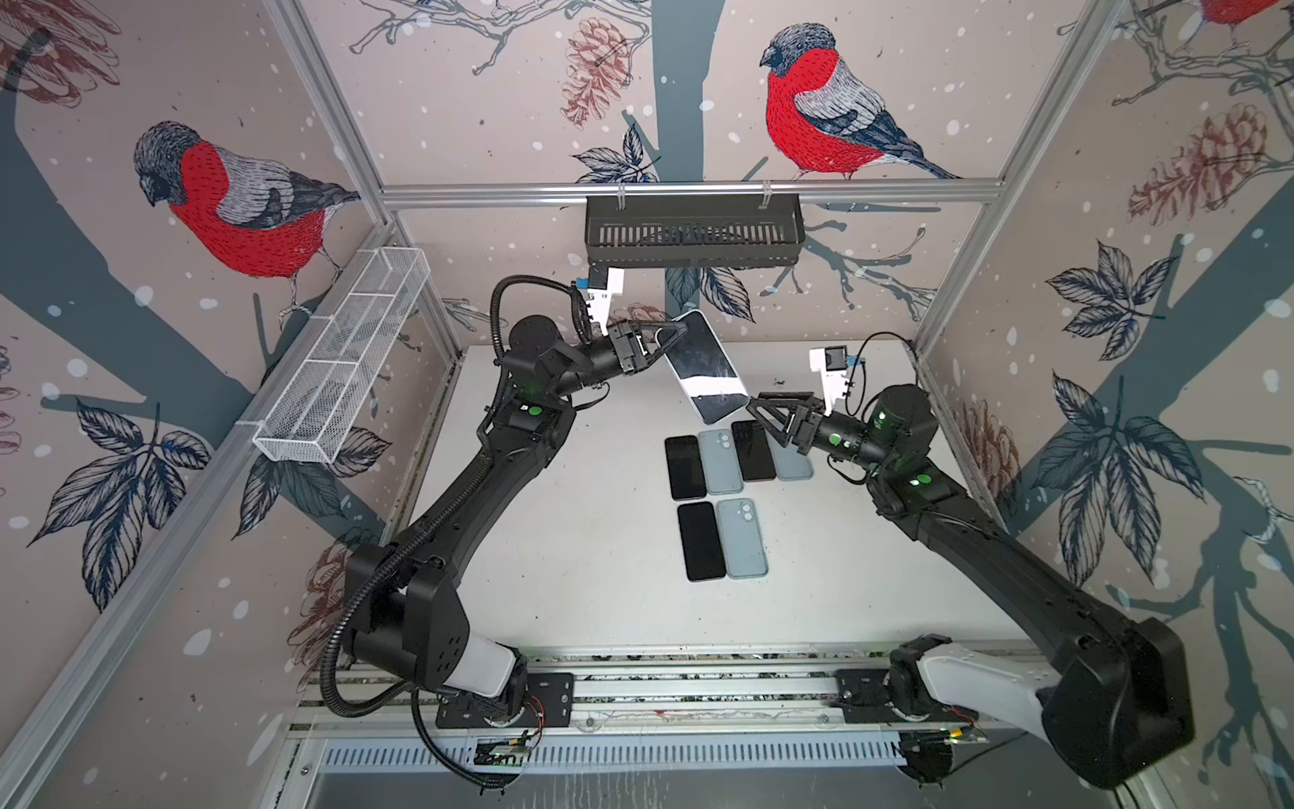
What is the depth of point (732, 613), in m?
0.84
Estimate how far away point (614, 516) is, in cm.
95.2
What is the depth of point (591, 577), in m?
0.88
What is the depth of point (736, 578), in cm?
87.0
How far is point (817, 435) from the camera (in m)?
0.66
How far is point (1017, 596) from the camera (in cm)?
47.2
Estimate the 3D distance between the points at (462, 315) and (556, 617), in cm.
76.1
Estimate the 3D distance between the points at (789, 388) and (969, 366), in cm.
40.9
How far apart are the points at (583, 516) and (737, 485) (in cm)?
31.3
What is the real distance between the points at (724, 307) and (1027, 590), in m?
0.88
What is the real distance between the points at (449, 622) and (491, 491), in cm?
12.4
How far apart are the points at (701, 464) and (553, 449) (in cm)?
46.8
